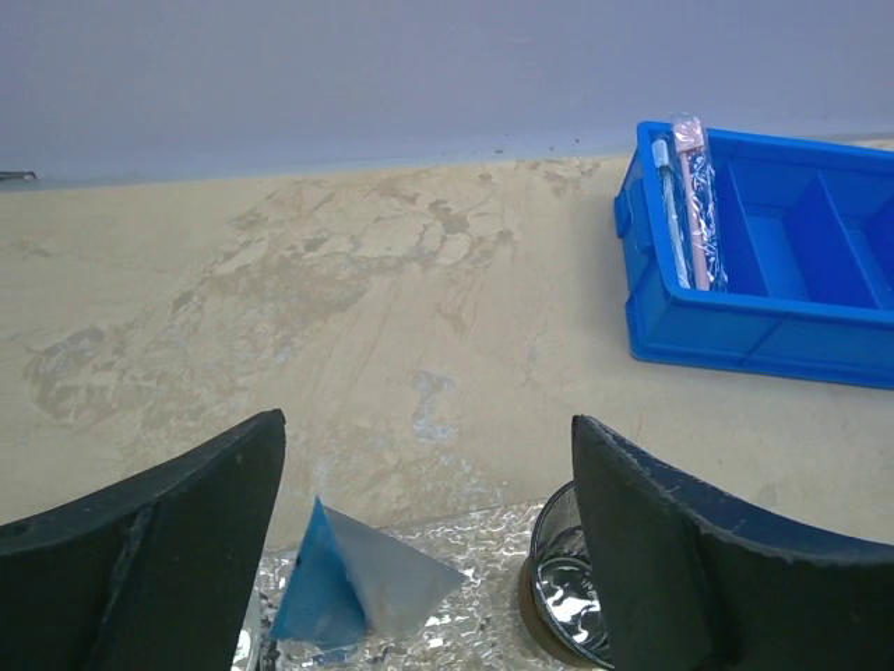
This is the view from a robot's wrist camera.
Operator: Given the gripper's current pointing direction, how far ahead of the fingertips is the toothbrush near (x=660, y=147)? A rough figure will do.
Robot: 34 centimeters
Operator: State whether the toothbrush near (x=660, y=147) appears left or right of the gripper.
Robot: right
